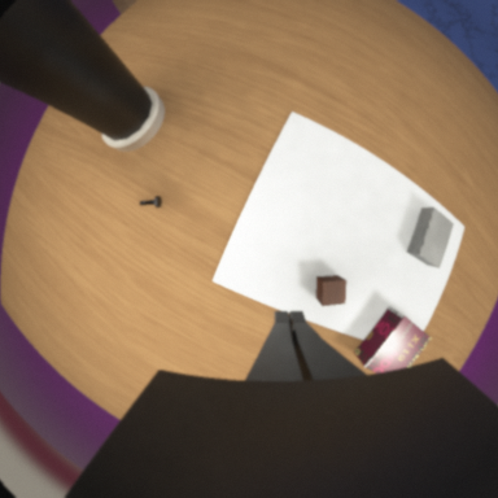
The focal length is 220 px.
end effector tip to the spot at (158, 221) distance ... 7.6 inches
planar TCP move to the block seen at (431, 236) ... right 7.4 inches, up 2.0 inches
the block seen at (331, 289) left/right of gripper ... right
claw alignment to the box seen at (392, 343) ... right 5.4 inches, down 3.1 inches
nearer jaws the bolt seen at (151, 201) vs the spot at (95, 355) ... the bolt seen at (151, 201)
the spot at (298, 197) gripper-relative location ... right 0.7 inches, up 3.6 inches, forward 4.7 inches
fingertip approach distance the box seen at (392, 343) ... 3.4 inches
